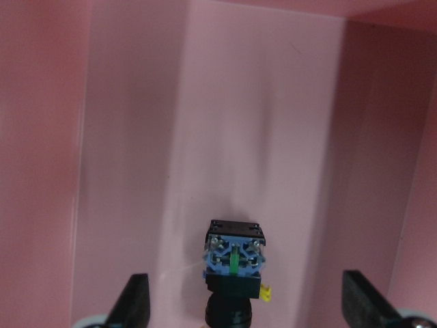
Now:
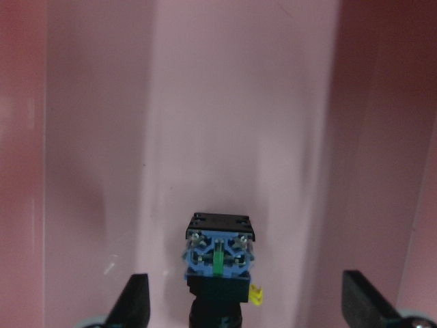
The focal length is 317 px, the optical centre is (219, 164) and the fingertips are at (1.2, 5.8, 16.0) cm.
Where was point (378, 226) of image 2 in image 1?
[371, 234]
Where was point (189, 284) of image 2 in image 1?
[207, 282]
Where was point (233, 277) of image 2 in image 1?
[247, 276]
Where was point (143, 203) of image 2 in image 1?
[166, 210]
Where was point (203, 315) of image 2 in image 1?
[219, 309]
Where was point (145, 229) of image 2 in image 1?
[167, 234]
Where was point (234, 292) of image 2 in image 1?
[247, 289]
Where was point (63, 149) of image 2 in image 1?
[99, 161]
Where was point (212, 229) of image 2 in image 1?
[229, 234]
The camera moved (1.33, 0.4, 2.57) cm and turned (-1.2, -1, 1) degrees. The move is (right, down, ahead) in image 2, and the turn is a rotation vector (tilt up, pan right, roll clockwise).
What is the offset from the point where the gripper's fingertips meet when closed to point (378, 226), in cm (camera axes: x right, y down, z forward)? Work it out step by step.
Match in image 1: (371, 234)
Lens distortion: small
Corrected for the turn = (371, 234) rotated by (1.2, 1, -1) degrees = (378, 225)
Disparity in y = 225 - 226 = -1 px, too small to triangulate
Depth ≈ 18.4 cm
Right of the camera = (x - centre x) * depth / focal length = (378 - 219) * 18.4 / 317 = 9.2 cm
Down from the camera = (y - centre y) * depth / focal length = (226 - 164) * 18.4 / 317 = 3.6 cm
From the fingertips = (right, down, depth) - fingertips = (9.2, 3.6, 18.4) - (1.2, 5.8, 16.0) = (8.0, -2.2, 2.4) cm
If I closed now, would that point be between the fingertips? no
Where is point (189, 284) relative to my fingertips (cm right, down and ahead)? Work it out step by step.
Match in image 1: (207, 282)
Lens distortion: small
Corrected for the turn = (207, 282) rotated by (1.2, 1, -1) degrees = (215, 275)
Disparity in x = 215 - 189 = 26 px
Pixels from centre = 215 - 219 = -4 px
Depth = (focal length * move right - pixels from centre * move ahead) / disparity = (317 * 1.33 - (-4) * 2.57) / 26 = (421.61 - (-10.28)) / 26 = 431.89 / 26 = 16.6 cm
Right of the camera = (x - centre x) * depth / focal length = (189 - 219) * 16.6 / 317 = -1.6 cm
Down from the camera = (y - centre y) * depth / focal length = (284 - 164) * 16.6 / 317 = 6.3 cm
From the fingertips = (right, down, depth) - fingertips = (-1.6, 6.3, 16.6) - (1.2, 5.8, 16.0) = (-2.8, 0.5, 0.6) cm
If I closed now, would that point be between the fingertips? maybe
